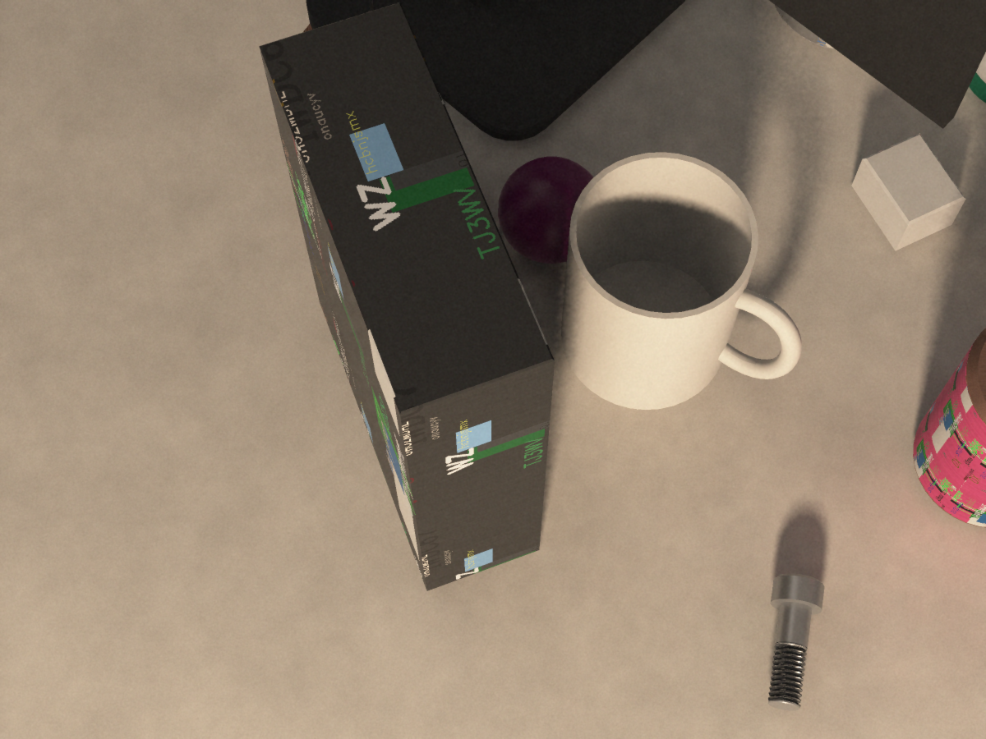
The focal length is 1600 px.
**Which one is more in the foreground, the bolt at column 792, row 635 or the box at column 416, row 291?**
box

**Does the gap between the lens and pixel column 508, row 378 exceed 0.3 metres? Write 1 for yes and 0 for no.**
1

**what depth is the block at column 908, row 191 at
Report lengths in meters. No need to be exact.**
0.85

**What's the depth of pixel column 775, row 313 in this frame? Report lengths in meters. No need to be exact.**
0.75

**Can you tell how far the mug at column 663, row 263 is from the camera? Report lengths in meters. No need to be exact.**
0.86

